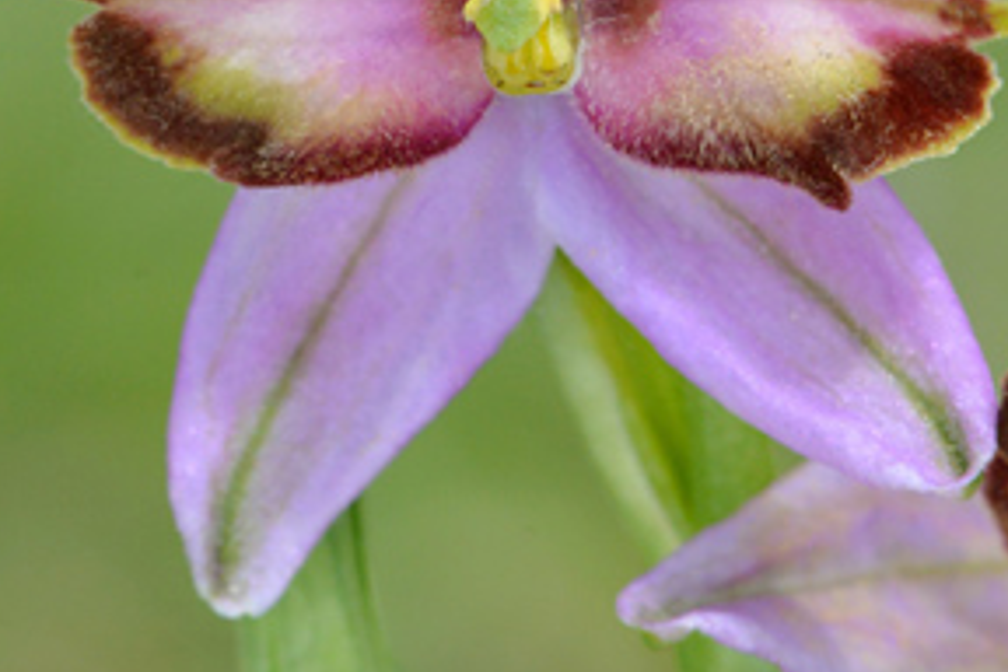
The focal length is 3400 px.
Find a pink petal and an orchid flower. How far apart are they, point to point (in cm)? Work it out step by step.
Pink petal: pixel (337, 348), depth ≈ 9.0 cm
Orchid flower: pixel (537, 64), depth ≈ 9.0 cm
Difference across the image ≈ 0.9 cm
Depth difference = 9.0 - 9.0 = 0.0 cm
Total distance = sqrt(difference across the image^2 + depth difference^2) = sqrt(0.9^2 + 0.0^2) = 0.9 cm
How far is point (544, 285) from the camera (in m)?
0.094
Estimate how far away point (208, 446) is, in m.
0.089
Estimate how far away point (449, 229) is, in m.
0.092
